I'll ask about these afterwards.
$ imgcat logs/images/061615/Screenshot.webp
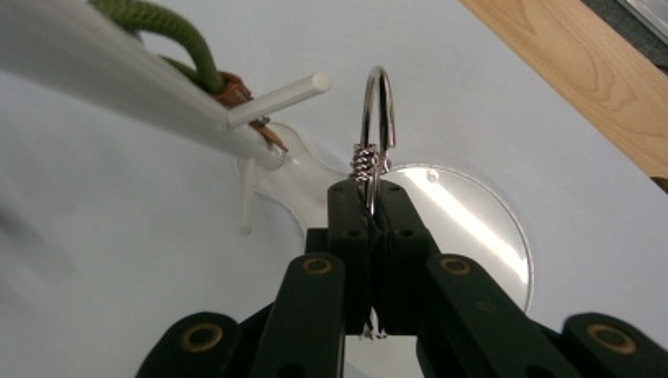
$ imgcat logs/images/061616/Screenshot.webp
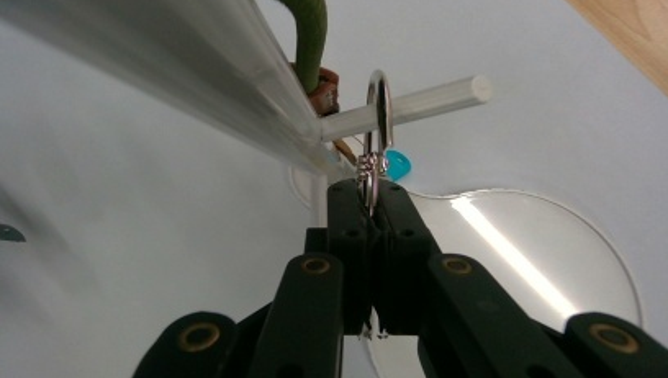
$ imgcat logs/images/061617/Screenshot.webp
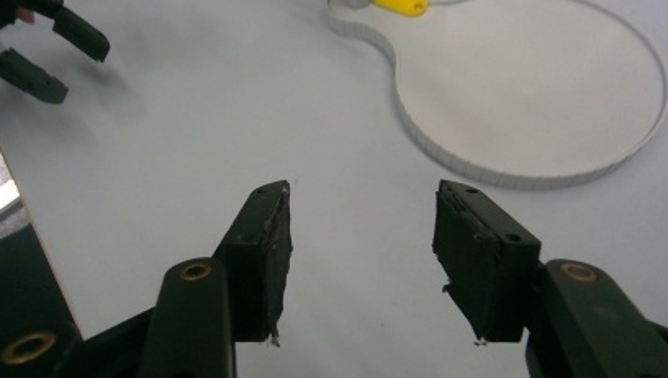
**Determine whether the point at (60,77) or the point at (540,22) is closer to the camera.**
point at (540,22)

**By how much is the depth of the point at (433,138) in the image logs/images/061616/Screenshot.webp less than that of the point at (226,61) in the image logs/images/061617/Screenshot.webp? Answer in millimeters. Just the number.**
65

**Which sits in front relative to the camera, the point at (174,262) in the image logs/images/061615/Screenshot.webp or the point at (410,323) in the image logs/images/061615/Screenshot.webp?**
point at (410,323) in the image logs/images/061615/Screenshot.webp

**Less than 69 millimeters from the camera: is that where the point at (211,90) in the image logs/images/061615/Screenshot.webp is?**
no

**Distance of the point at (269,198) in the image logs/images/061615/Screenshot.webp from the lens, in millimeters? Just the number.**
288

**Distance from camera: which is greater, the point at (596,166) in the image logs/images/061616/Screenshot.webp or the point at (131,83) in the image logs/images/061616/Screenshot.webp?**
point at (131,83) in the image logs/images/061616/Screenshot.webp

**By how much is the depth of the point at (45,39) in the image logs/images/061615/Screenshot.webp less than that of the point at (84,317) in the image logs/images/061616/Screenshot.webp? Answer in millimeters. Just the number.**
200

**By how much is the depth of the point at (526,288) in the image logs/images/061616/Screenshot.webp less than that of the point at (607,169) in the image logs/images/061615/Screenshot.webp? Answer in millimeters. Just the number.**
47

